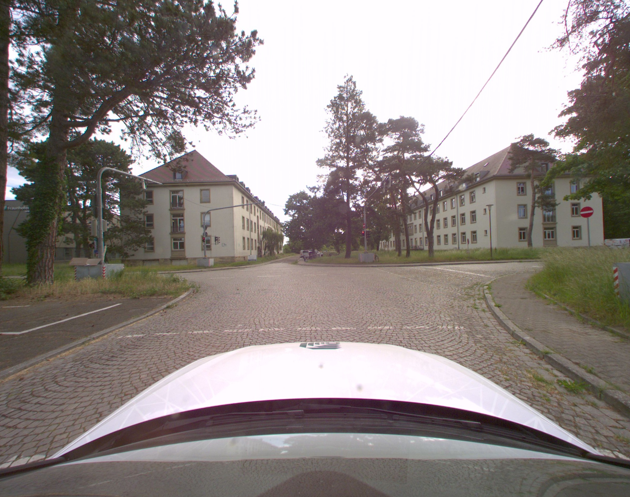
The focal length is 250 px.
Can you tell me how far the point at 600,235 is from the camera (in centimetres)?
3776

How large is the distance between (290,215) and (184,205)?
64.5 ft

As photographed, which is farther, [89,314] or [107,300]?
[107,300]

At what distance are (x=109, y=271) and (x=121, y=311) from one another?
741 cm

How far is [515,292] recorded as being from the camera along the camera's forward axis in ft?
25.8

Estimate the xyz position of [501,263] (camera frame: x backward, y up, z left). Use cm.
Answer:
(-2044, -127, -1552)

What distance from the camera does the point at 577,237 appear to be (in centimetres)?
3784

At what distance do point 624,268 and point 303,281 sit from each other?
10192mm

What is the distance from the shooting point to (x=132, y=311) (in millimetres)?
6670

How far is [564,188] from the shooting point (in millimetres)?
37700

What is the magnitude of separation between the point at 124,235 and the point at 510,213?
178 ft

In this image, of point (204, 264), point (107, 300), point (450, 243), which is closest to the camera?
point (107, 300)

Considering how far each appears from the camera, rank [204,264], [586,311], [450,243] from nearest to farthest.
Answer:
[586,311] → [204,264] → [450,243]

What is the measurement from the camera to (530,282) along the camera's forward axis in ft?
27.7

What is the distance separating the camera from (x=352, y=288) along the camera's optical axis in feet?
31.9

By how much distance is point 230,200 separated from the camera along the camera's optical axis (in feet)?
121

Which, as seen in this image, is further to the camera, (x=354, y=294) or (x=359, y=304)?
(x=354, y=294)

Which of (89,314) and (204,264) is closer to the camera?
(89,314)

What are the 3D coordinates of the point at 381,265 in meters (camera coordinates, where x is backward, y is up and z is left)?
(-23.33, -1.57, -6.35)

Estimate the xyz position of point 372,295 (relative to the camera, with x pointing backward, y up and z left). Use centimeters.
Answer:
(-804, -153, -187)

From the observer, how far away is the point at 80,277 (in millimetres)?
12506

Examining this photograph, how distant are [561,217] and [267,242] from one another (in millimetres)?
52279

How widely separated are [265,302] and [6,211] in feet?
34.6
